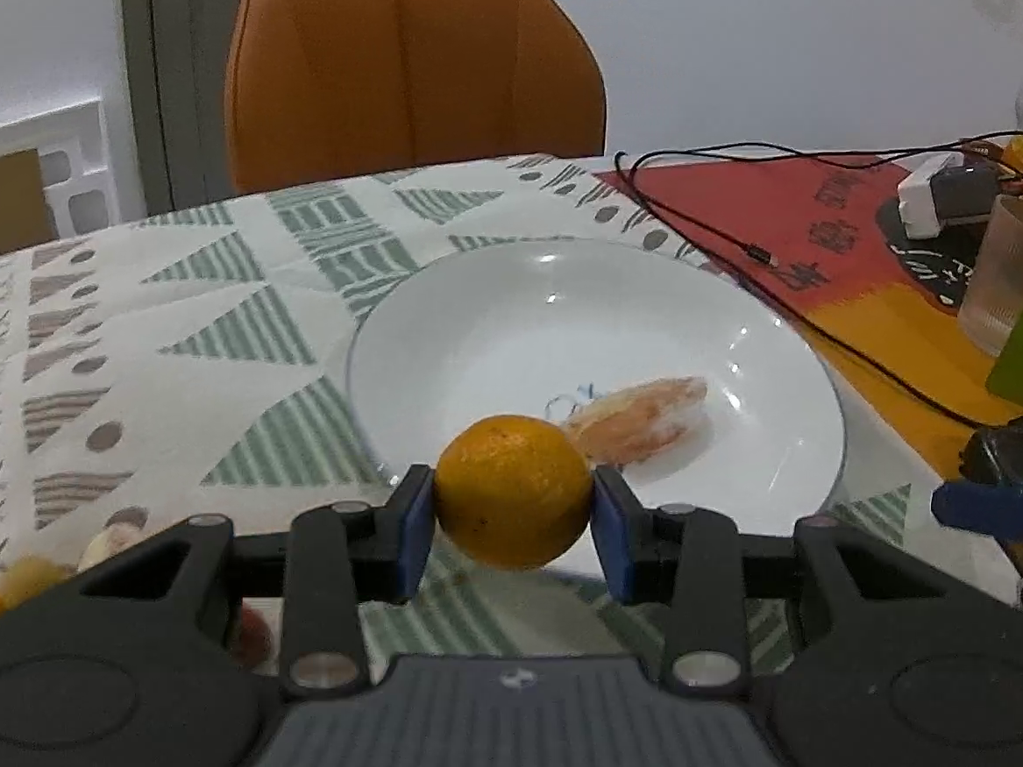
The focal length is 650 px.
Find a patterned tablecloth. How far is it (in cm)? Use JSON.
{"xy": [86, 337], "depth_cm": 28.9}
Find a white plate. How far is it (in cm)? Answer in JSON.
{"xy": [454, 345], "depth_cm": 29.8}
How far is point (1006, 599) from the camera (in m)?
0.207
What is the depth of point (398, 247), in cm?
38.7
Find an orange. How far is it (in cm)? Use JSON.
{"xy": [515, 492], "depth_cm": 13.3}
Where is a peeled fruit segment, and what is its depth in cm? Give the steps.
Location: (642, 420)
Edge pixels: (626, 387), (655, 456)
Span in the image = √((655 − 626)² + (456 − 387)²) = 75 px
Real span ≈ 3.1 cm
Depth = focal length × real span ÷ span in the image = 650 × 3.1 ÷ 75 = 26.9 cm
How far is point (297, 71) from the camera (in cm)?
60.3
